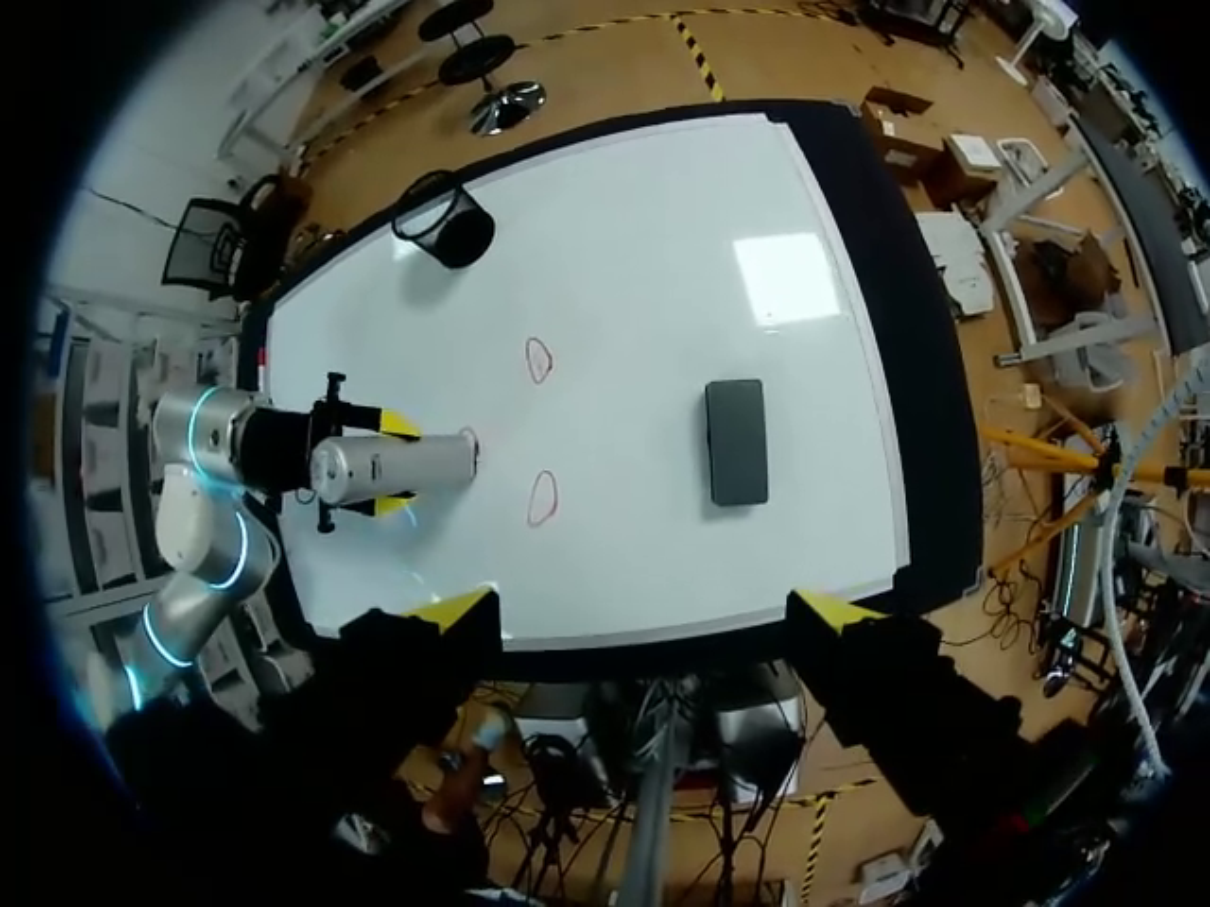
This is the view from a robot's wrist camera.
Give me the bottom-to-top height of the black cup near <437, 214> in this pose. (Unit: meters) I'd say 0.094 m.
